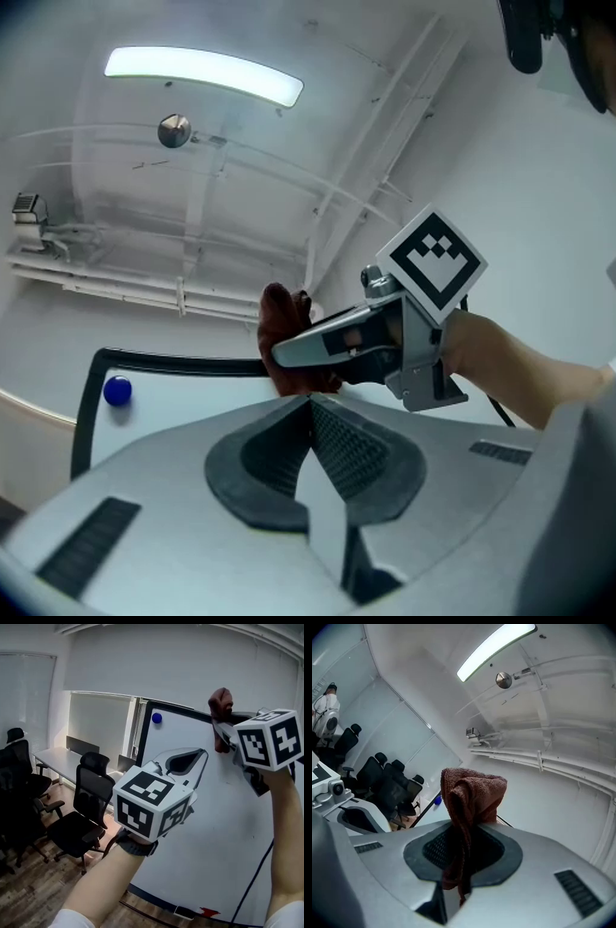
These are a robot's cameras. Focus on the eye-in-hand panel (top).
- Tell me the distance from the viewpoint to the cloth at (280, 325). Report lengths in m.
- The cloth at (280, 325) sits about 0.17 m away.
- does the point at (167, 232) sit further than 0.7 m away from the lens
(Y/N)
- Y.
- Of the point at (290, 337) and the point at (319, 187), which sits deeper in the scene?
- Looks like the point at (319, 187).
